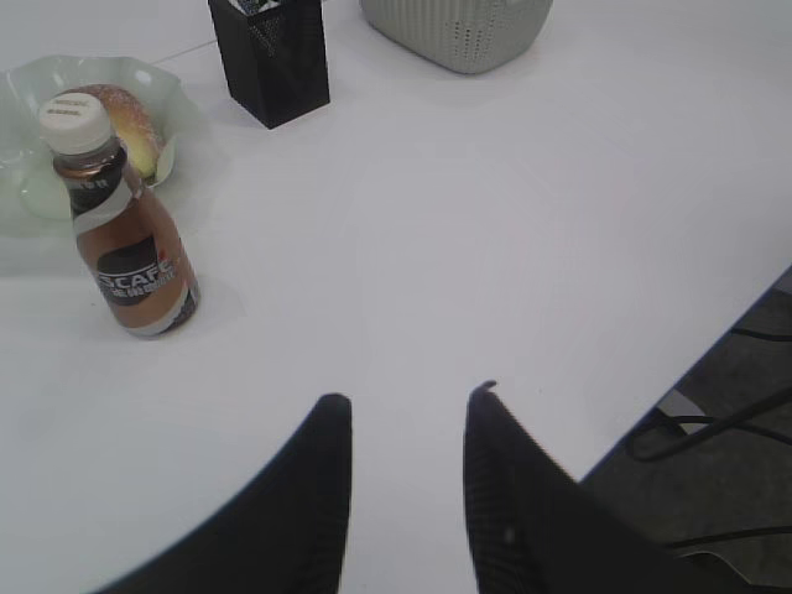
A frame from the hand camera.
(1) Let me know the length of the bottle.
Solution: roughly 16.4 centimetres
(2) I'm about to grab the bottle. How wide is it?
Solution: roughly 4.9 centimetres
